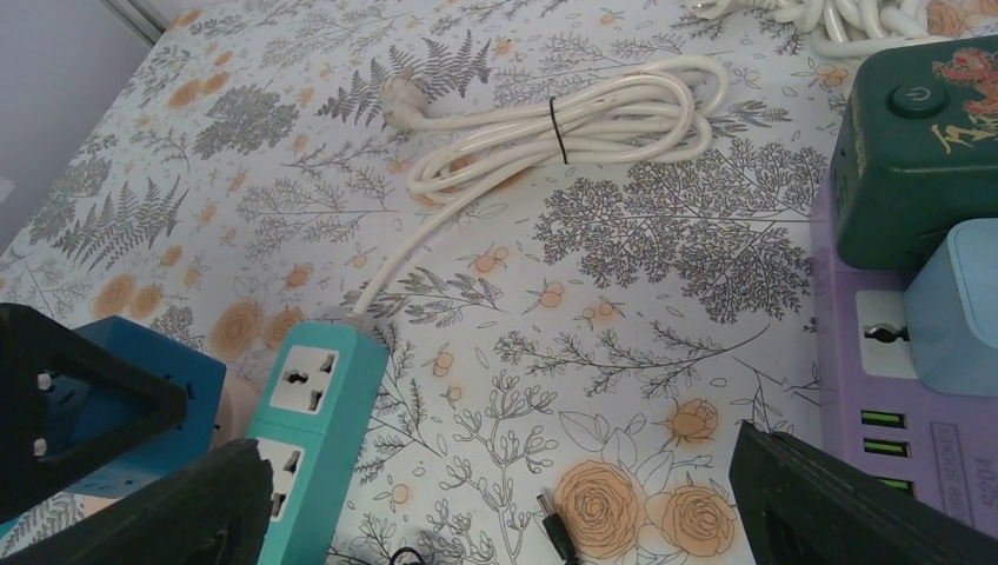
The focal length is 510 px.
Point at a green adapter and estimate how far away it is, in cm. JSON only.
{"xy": [923, 154], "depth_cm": 14.6}
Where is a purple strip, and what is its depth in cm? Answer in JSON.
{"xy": [899, 401], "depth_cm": 17.1}
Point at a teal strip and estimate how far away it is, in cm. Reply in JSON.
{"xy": [320, 441], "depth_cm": 24.0}
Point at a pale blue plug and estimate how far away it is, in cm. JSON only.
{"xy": [958, 306], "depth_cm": 14.4}
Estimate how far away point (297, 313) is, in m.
0.325
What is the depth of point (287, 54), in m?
0.484
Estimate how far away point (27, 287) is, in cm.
44.8
